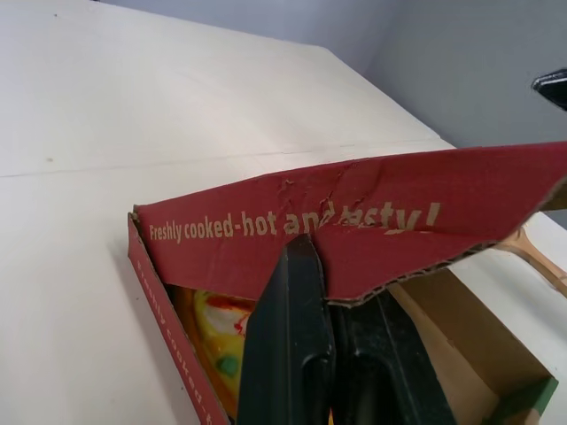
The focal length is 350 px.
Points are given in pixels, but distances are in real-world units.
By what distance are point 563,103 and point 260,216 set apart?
0.23 metres

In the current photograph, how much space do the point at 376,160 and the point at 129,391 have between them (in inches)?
6.87

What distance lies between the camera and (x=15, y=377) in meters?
0.16

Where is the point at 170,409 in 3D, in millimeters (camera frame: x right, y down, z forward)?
(-58, 101, 179)

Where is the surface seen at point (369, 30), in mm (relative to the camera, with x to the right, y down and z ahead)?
(242, -512, 959)

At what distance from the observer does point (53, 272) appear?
0.21 metres

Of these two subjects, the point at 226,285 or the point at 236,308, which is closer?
the point at 226,285

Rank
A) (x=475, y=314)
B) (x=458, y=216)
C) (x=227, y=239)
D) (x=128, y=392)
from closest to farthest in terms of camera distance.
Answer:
(x=458, y=216), (x=227, y=239), (x=128, y=392), (x=475, y=314)

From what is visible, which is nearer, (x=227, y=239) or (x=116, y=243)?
(x=227, y=239)

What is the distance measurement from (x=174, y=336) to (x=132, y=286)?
2.03 inches

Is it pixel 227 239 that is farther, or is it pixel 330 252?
pixel 227 239

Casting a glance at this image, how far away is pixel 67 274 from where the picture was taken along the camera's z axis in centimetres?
20.8

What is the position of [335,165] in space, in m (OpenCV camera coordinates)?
(0.013, -0.013, 0.090)

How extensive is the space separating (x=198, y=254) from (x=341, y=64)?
2.771ft

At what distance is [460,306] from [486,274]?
0.467 ft

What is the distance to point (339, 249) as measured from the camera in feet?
0.25

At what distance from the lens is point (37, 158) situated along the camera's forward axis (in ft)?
0.88

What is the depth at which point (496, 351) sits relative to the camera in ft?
0.89

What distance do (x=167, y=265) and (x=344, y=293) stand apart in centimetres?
14.1

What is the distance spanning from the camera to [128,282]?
22.0cm

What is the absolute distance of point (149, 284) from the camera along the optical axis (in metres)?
0.21

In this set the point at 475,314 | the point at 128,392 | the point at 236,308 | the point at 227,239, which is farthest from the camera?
the point at 475,314

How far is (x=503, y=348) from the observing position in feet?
0.88
